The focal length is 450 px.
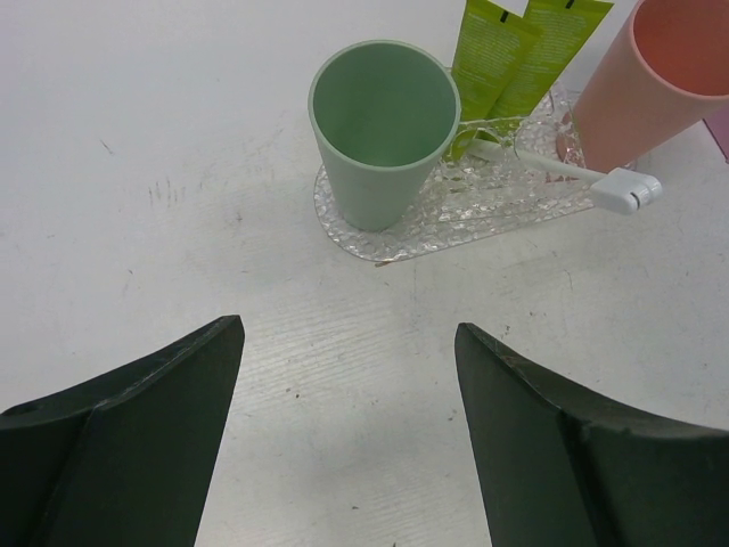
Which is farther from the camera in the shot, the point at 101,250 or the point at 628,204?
the point at 101,250

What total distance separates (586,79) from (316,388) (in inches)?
14.82

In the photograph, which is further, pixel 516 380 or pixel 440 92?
pixel 440 92

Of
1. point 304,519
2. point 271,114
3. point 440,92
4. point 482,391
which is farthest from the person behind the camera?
point 271,114

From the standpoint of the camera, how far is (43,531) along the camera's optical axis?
6.4cm

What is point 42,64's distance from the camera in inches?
15.71

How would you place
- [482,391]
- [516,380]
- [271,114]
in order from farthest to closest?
[271,114] → [482,391] → [516,380]

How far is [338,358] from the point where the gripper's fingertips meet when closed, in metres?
0.20

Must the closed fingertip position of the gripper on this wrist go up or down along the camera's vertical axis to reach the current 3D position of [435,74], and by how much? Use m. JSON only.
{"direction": "up", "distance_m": 0.139}

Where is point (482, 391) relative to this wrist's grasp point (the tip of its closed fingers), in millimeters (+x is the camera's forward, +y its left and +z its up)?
(-34, -36, -12)

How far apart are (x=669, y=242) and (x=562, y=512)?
0.40 metres

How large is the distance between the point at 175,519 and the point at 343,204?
0.26m

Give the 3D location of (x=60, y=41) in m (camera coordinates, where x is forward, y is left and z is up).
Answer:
(0.406, 0.276, 0.217)

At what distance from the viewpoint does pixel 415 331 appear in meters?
0.36

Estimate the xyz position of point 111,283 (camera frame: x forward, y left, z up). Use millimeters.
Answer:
(354, 200, -4)

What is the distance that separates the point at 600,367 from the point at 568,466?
333 millimetres

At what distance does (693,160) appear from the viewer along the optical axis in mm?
405

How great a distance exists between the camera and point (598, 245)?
38.1 centimetres

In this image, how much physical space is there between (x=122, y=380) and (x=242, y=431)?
263 millimetres

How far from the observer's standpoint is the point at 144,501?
86 mm

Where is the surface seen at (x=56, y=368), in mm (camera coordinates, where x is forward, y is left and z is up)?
(337, 233, -69)

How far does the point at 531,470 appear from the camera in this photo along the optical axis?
3.22 inches

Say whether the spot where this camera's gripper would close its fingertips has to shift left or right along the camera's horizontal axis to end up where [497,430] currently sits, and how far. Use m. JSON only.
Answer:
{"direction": "right", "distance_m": 0.036}

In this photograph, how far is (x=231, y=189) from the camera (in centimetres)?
37.8

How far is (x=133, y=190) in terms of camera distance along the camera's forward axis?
373mm

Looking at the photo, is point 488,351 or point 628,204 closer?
point 488,351
